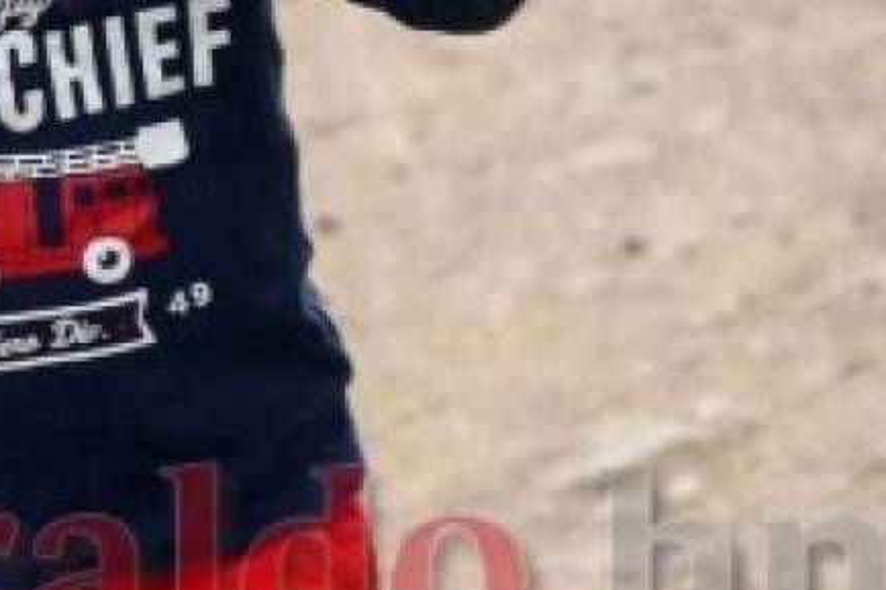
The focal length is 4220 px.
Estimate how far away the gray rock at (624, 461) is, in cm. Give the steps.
Edges: (556, 489), (704, 424)
Actual size ≈ 17.8 cm
Size in pixels = √((704 − 556)² + (489 − 424)²) = 162 px
Depth = focal length × actual size / size in pixels = 4220 × 17.8 / 162 = 463.7 cm
